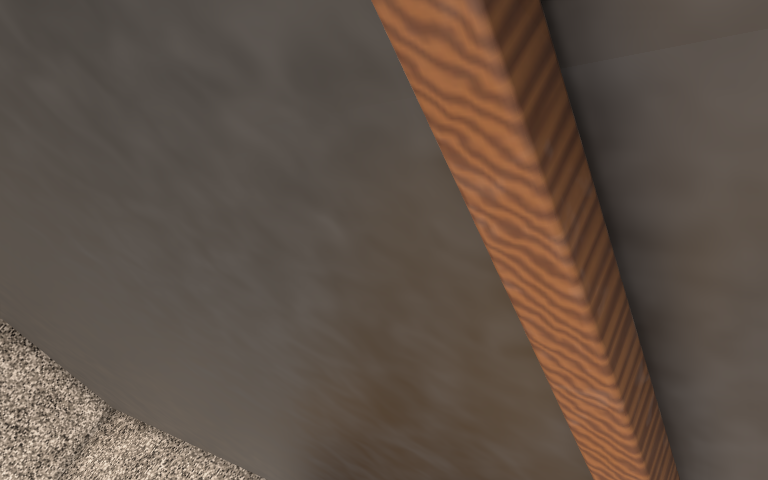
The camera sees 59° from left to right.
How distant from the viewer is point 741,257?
1.187ft

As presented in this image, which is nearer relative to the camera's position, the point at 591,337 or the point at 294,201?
the point at 591,337

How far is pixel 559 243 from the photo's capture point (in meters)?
0.34

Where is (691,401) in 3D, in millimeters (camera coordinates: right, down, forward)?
(220, 116, 492)

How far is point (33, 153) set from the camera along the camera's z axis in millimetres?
771

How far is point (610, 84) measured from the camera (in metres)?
0.32

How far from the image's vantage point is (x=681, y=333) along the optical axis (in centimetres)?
43.7

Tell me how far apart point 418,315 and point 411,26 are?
36.0 cm

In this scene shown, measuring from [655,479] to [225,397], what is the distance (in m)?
0.89

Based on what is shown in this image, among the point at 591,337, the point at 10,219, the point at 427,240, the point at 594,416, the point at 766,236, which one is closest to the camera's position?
the point at 766,236

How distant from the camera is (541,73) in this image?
11.84 inches

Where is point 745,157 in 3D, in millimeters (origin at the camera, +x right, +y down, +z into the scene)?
(165, -38, 314)

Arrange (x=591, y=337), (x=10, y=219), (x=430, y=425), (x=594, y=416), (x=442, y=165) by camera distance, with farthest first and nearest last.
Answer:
(x=10, y=219)
(x=430, y=425)
(x=594, y=416)
(x=442, y=165)
(x=591, y=337)

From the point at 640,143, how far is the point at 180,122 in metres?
0.36

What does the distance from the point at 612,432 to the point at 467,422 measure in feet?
0.96

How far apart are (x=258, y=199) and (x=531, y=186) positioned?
0.32 meters

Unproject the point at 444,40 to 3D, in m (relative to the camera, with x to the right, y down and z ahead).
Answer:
(0.024, -0.080, 0.275)

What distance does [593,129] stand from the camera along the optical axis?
0.34 metres

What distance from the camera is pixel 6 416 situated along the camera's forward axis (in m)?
1.93

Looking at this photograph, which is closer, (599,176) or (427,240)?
(599,176)

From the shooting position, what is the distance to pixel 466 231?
0.47 meters

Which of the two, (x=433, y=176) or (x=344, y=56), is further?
(x=433, y=176)

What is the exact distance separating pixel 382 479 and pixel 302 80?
2.818 feet
